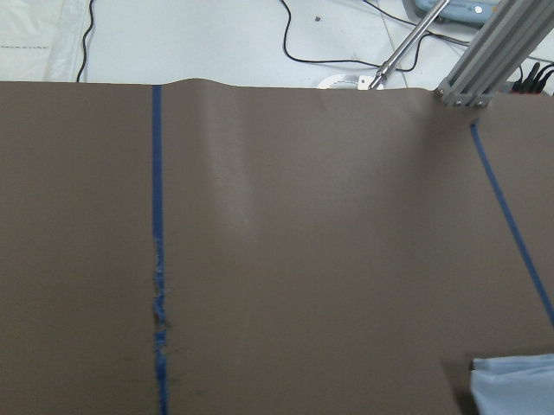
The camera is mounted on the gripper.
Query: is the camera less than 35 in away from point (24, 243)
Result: yes
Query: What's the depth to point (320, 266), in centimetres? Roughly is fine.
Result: about 41 cm
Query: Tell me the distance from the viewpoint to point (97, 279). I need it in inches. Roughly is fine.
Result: about 14 in
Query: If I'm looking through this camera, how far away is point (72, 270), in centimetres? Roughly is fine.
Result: about 37 cm
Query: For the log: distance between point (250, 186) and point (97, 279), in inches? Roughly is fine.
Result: about 7 in
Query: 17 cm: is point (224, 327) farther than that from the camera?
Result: yes
